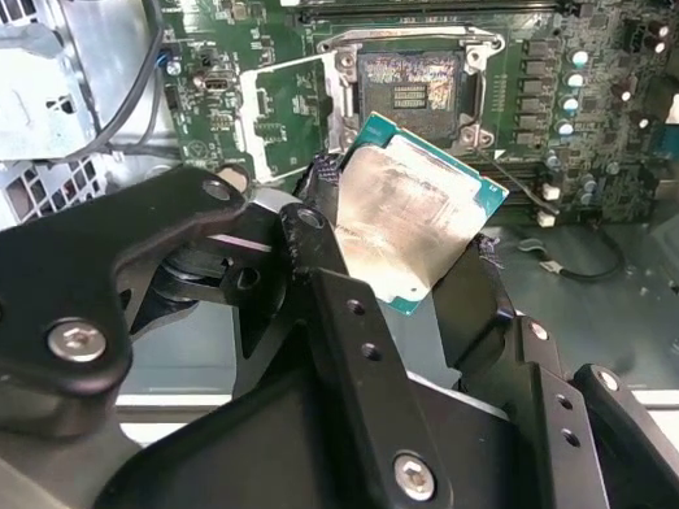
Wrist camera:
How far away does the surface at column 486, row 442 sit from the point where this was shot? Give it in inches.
3.2 in.
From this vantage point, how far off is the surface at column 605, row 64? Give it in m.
0.279 m.
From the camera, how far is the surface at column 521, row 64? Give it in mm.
282 mm.
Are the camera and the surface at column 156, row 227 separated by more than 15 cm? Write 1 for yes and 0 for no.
0
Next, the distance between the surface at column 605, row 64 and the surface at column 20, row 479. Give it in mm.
316 mm.
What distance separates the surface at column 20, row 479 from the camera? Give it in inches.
2.2 in.
